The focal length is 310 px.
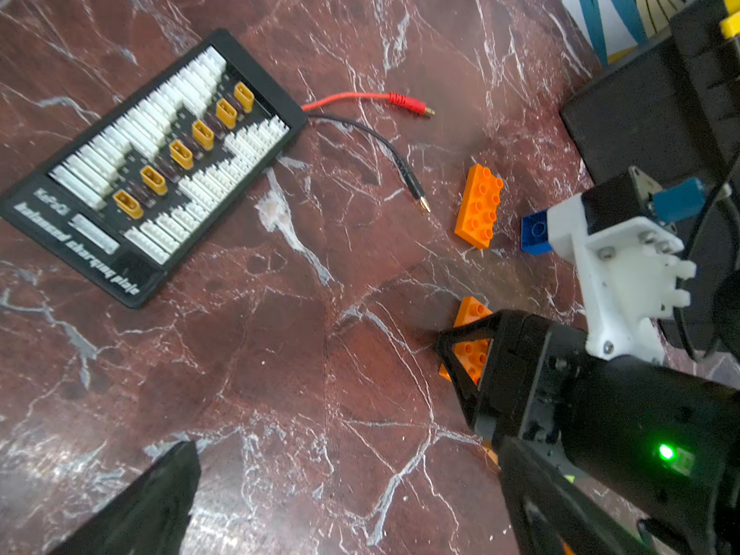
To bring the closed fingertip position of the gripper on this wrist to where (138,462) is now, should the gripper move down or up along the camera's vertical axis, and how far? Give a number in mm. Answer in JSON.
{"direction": "down", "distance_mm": 35}

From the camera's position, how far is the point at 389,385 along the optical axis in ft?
0.72

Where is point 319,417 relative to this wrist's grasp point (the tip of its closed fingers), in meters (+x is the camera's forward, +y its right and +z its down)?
(0.097, -0.025, 0.032)

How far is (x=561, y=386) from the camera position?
0.15 meters

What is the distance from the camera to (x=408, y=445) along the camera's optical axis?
0.727ft

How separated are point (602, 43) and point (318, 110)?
450 millimetres

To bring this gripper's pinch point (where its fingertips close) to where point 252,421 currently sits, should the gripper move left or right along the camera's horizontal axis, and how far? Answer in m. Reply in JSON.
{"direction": "left", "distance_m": 0.060}

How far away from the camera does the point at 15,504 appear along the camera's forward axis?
0.397ft

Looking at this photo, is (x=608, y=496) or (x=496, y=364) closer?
(x=496, y=364)

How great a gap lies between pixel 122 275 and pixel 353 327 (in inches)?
5.21

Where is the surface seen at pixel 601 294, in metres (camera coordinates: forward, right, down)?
(0.160, 0.112, 0.008)

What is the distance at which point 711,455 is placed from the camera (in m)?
0.11

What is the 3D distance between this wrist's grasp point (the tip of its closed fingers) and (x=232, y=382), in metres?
0.10

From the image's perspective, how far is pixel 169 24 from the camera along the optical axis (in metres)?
0.17

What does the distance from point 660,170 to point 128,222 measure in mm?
460

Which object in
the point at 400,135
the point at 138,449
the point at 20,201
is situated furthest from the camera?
the point at 400,135

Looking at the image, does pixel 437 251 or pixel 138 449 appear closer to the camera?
pixel 138 449

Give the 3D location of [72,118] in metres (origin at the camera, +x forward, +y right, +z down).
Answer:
(0.145, -0.150, -0.075)

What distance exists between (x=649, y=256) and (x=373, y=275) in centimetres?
14.7

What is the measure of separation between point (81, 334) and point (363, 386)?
0.516ft

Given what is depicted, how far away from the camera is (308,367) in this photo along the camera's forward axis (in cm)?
19.2

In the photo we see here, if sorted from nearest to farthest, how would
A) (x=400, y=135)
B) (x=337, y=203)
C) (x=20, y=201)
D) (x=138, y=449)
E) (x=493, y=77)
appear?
(x=20, y=201)
(x=138, y=449)
(x=337, y=203)
(x=400, y=135)
(x=493, y=77)

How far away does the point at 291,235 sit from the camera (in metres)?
0.20

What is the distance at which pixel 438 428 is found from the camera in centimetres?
23.7

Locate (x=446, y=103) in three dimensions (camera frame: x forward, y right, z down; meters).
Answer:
(0.284, 0.067, -0.146)

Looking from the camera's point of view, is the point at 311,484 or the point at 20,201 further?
the point at 311,484

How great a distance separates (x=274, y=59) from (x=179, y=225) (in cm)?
12.9
